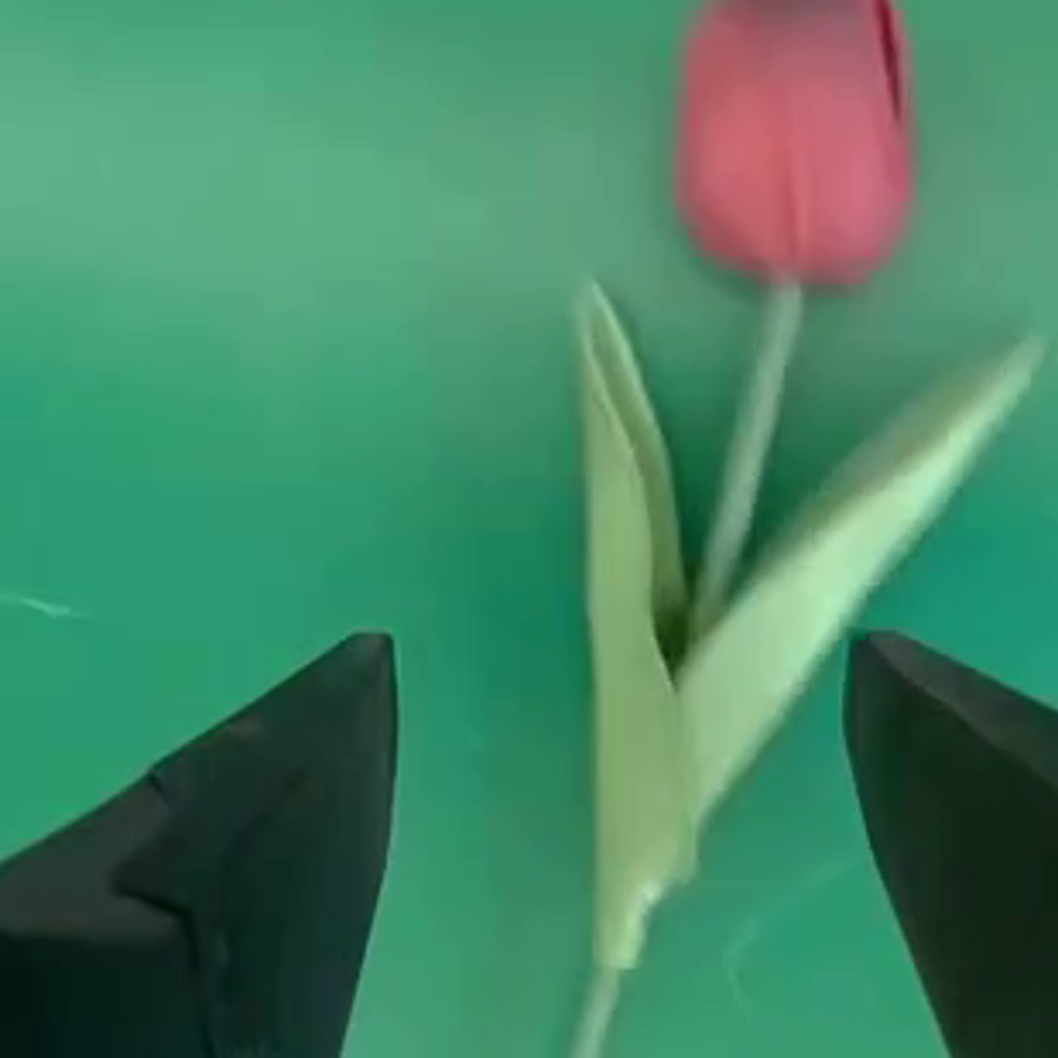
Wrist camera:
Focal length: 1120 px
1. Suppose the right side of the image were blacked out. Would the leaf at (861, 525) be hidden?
yes
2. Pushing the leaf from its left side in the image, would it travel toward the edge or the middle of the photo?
the edge
